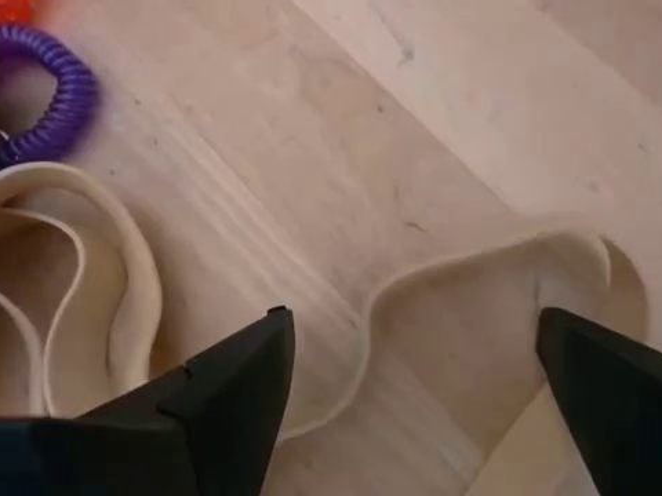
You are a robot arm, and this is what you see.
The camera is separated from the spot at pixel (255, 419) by 8.2 cm.
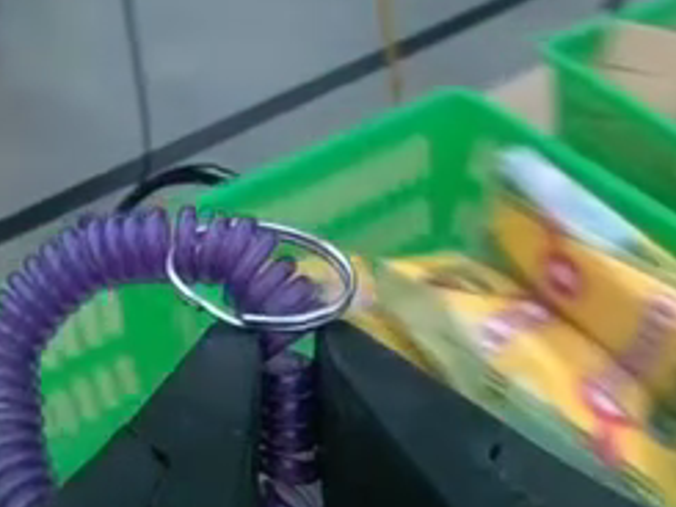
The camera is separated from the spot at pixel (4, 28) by 217.4 cm.
